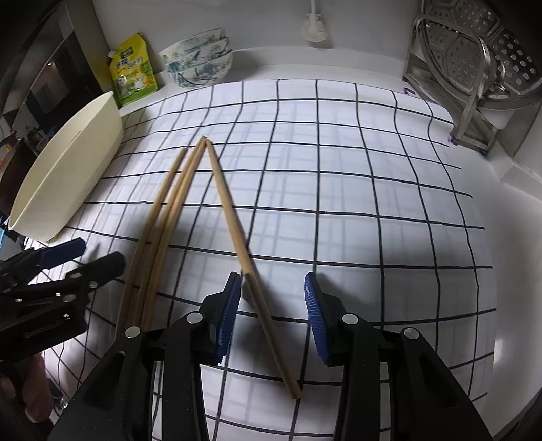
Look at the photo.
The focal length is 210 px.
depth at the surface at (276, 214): 15.5 cm
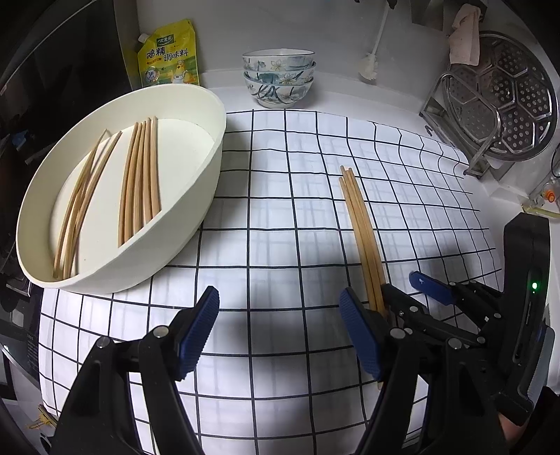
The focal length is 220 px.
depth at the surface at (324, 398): 14.0 cm
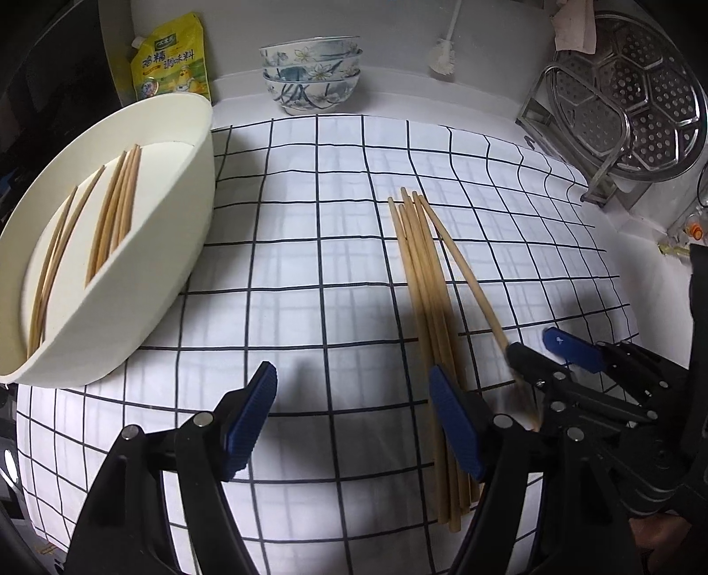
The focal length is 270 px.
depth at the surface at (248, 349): 15.1 cm
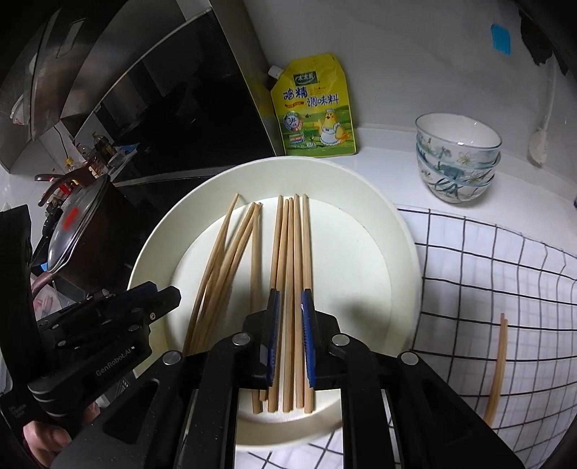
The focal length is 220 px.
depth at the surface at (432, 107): 23.8 cm
